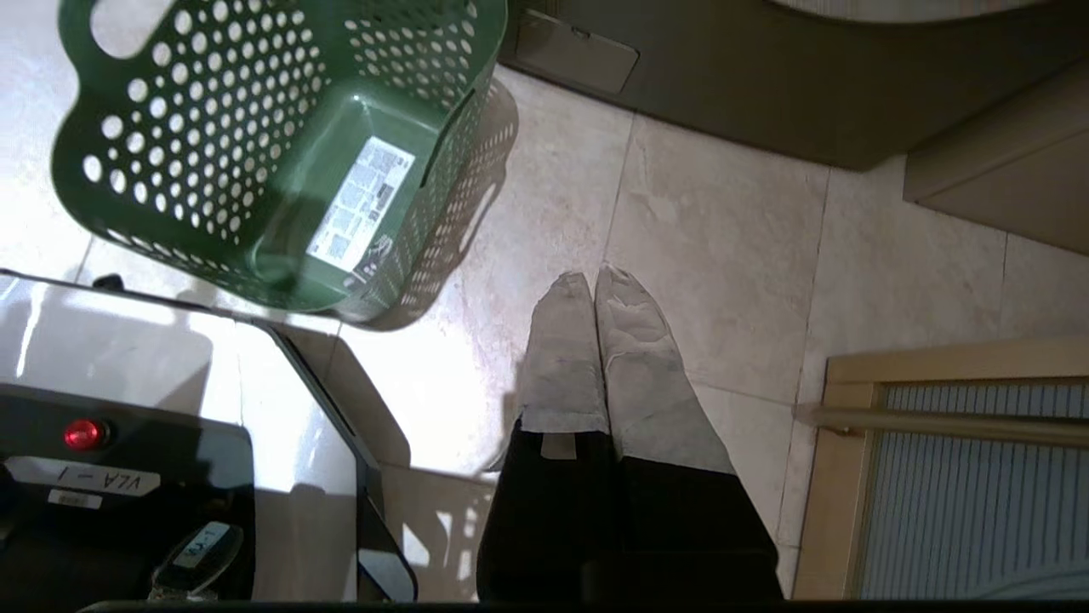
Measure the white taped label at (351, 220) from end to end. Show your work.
Actual size ≈ 19.2 cm
Opposite edges: (329, 263), (391, 146)
Size in the image = √((391 - 329)² + (263 - 146)²) = 132 px
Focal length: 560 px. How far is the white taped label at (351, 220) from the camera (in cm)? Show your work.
Distance = focal length × actual size / size in the image = 560 × 19.2 / 132 = 81.5 cm
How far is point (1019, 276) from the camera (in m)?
0.897
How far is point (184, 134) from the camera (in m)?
0.567
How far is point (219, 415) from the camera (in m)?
0.487
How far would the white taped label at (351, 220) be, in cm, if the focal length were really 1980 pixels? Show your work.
Distance = focal length × actual size / size in the image = 1980 × 19.2 / 132 = 288.0 cm
